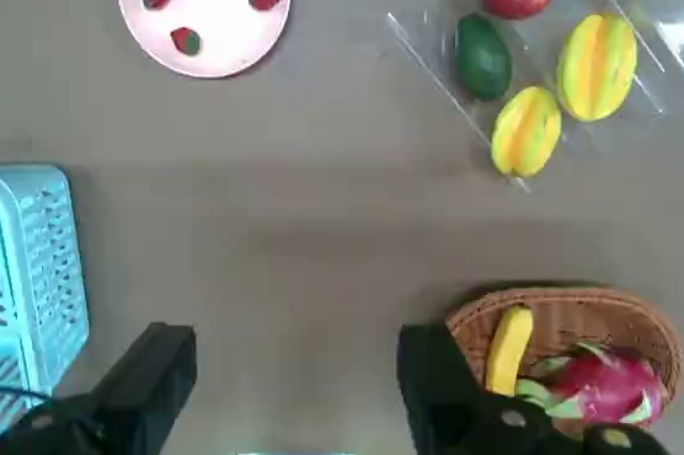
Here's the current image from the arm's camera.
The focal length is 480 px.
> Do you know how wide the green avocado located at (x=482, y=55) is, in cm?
6.0 cm.
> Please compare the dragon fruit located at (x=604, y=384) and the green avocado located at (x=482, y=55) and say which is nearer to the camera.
The green avocado.
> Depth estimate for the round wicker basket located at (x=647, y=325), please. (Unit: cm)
62.6 cm.
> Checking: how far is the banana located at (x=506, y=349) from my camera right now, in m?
0.622 m.
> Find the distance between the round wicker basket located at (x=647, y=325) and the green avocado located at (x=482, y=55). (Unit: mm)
432 mm.
